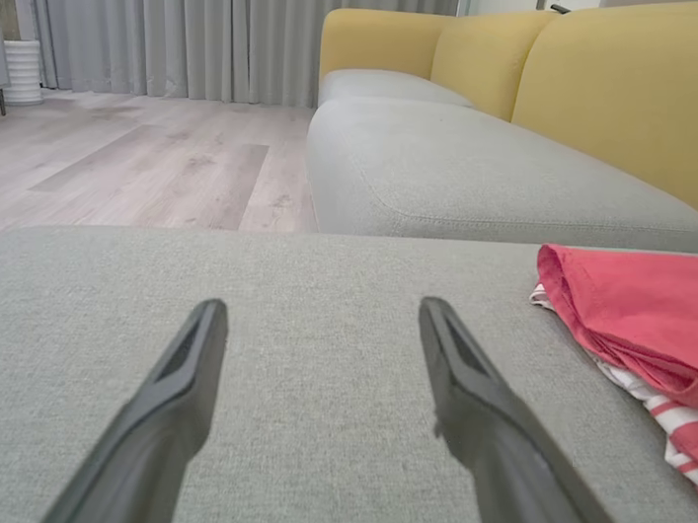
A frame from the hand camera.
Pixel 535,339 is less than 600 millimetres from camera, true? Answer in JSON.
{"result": true}
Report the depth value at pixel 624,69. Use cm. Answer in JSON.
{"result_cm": 110}
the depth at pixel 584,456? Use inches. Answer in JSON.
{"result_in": 9}
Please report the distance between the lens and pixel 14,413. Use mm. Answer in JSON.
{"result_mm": 208}
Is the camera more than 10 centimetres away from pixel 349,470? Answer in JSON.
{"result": true}
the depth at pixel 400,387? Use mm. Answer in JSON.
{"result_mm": 249}
